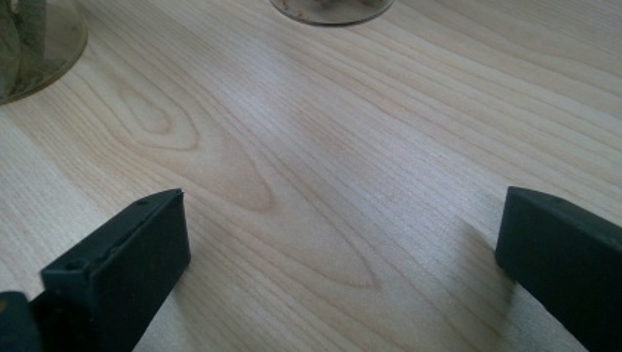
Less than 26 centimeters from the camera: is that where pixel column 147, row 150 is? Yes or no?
yes
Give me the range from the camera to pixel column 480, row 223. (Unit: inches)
about 3.9 inches
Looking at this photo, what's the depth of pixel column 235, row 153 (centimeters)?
about 11.2 centimeters
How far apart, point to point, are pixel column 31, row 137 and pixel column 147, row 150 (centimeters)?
about 4.4 centimeters
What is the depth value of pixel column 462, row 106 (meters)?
about 0.120 meters
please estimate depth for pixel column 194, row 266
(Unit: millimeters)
about 94 millimeters
